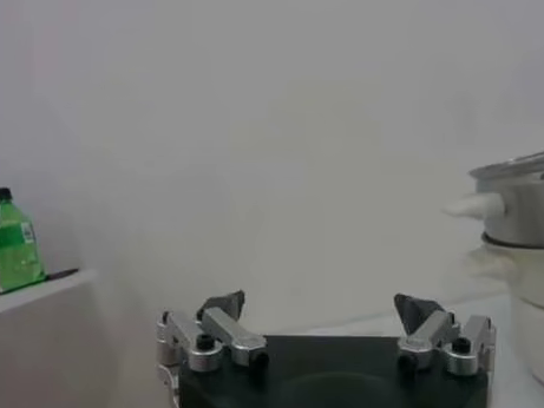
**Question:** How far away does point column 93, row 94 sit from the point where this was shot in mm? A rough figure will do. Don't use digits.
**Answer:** Seven hundred ninety-eight millimetres.

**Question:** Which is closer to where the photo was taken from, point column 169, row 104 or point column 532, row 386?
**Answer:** Point column 532, row 386.

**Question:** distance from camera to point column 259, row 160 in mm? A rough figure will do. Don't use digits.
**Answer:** Seven hundred eighteen millimetres.

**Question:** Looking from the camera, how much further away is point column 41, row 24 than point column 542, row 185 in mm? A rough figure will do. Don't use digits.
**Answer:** Five hundred sixteen millimetres.

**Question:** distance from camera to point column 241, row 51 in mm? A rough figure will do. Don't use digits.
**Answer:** Seven hundred ten millimetres.

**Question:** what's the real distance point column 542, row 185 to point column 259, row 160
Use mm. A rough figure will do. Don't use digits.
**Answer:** Four hundred eighty-nine millimetres.

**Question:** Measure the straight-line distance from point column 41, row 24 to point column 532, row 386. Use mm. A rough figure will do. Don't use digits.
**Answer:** One thousand seven millimetres.

